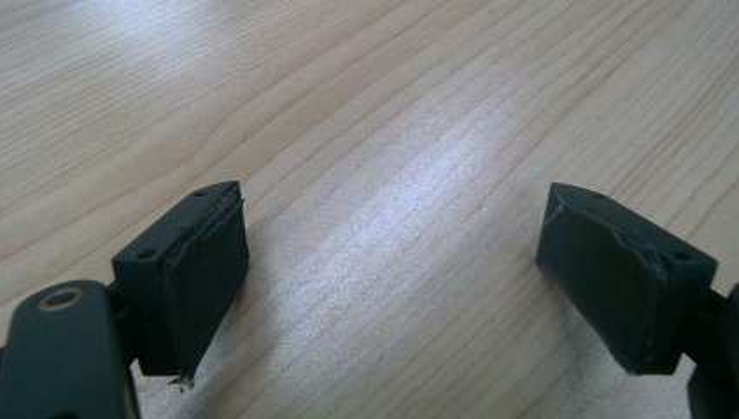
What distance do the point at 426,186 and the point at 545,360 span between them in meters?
0.055

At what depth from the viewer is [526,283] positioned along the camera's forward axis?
102mm

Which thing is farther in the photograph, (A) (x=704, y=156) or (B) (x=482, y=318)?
(A) (x=704, y=156)

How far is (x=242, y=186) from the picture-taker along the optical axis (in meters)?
0.112

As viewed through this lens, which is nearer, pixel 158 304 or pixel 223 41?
pixel 158 304

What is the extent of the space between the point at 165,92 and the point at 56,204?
0.155 feet

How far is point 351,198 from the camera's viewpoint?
11.2 centimetres

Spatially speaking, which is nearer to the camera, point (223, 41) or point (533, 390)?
point (533, 390)

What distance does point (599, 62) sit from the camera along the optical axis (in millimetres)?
137

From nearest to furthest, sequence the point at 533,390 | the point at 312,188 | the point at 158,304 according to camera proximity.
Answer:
the point at 158,304
the point at 533,390
the point at 312,188

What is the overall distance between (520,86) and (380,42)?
0.171 feet

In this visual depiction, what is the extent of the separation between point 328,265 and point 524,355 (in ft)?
0.180

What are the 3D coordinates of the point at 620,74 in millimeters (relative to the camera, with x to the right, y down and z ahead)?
(89, -48, 134)

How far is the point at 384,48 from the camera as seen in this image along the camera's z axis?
0.137m

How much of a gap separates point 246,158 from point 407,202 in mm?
51

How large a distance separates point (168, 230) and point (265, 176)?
0.047 meters

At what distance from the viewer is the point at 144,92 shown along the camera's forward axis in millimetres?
127

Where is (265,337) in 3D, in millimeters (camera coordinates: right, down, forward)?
(-26, 32, 95)

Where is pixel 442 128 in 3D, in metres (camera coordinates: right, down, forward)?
(0.023, -0.026, 0.123)

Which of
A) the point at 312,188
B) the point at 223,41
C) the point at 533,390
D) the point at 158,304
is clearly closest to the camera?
the point at 158,304

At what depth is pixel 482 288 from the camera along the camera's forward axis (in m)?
0.101

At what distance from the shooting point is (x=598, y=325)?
69mm

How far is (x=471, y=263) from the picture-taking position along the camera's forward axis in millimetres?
104
